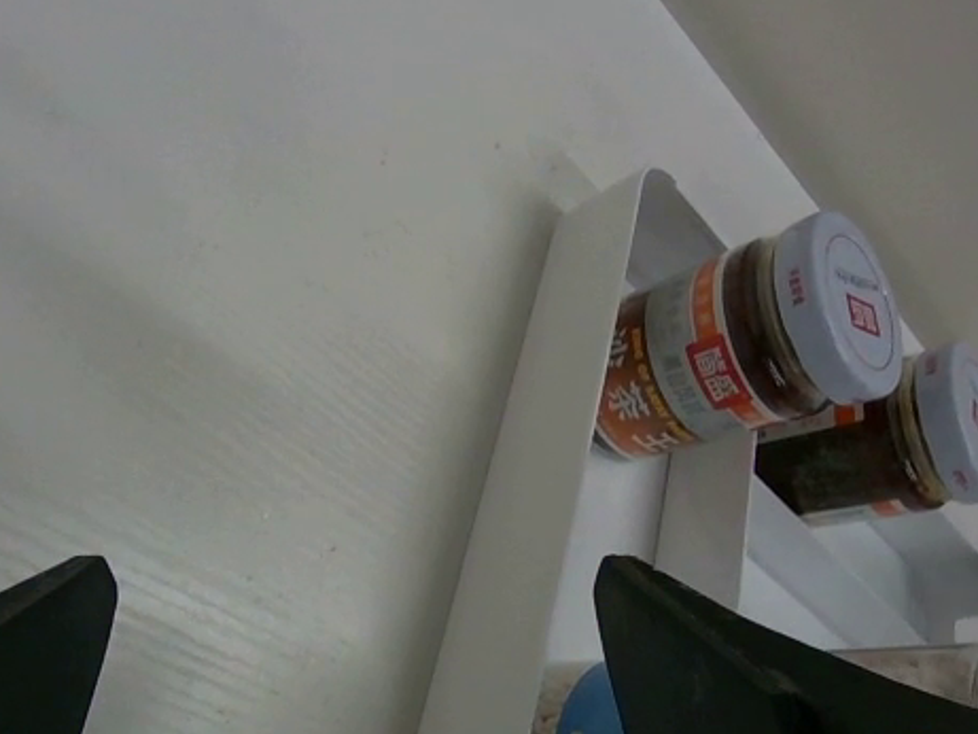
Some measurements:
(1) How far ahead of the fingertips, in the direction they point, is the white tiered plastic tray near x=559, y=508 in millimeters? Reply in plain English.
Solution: The white tiered plastic tray is 63 mm ahead.
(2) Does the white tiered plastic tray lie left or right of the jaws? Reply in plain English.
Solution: right
